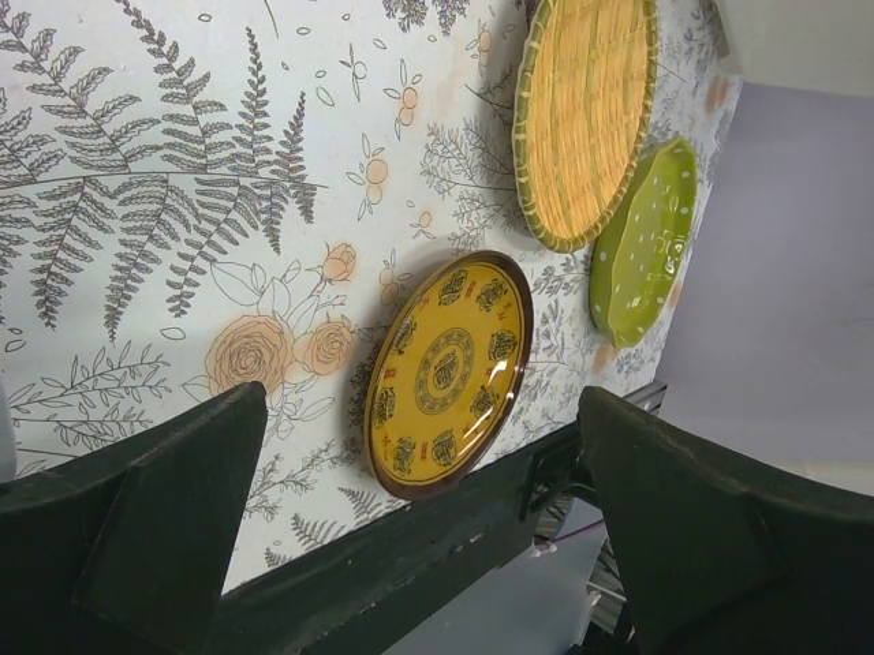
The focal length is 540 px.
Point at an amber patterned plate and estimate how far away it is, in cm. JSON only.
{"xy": [454, 358], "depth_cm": 32.4}
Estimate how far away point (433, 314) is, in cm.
29.4
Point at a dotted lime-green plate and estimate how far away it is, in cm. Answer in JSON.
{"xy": [642, 244], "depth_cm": 50.6}
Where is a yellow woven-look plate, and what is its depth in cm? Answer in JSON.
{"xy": [587, 74], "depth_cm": 33.3}
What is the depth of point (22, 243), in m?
0.146
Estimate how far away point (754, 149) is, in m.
0.669
